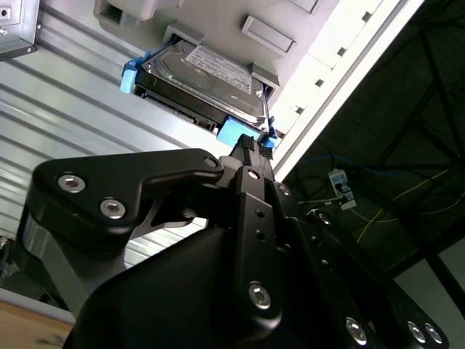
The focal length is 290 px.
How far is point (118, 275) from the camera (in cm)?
6.3
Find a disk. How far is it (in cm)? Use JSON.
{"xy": [208, 76], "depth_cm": 22.7}
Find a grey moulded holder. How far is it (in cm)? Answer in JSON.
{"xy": [290, 43], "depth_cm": 30.1}
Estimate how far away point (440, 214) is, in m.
1.390
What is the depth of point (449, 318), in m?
1.311
